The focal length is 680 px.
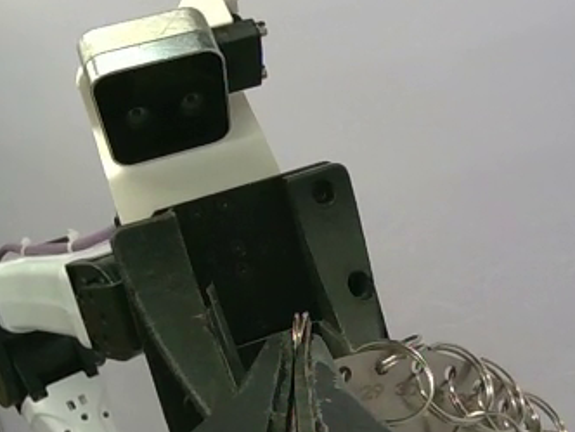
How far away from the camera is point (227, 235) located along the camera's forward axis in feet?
0.737

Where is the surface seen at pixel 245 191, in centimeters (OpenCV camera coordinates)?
(-1.4, -0.8, 22.5)

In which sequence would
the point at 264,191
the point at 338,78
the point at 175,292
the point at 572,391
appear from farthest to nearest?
the point at 572,391 → the point at 338,78 → the point at 264,191 → the point at 175,292

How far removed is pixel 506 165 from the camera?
788 millimetres

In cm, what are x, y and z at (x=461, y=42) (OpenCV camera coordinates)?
(19.4, -19.2, 76.7)

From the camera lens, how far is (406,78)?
2.529 feet

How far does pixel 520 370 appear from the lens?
0.824 meters

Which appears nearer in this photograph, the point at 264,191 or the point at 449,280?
the point at 264,191

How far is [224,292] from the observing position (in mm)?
224

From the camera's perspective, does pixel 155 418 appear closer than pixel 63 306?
No

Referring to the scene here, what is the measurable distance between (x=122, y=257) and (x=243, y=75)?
0.243ft

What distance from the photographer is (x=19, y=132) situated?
2.508 feet

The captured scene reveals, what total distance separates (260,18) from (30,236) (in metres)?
0.358

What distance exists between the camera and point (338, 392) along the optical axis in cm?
10.5

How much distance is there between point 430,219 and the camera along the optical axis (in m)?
0.794

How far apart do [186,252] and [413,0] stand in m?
0.626

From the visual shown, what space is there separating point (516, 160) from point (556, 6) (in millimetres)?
174

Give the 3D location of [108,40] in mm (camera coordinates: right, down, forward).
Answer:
(-54, -53, 210)

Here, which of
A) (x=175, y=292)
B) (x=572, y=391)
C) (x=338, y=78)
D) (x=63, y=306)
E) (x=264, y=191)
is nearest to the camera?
(x=175, y=292)

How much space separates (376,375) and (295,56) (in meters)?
0.624

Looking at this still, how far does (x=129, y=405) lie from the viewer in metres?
0.805

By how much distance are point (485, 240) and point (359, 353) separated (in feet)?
2.125

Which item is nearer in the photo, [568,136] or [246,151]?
[246,151]
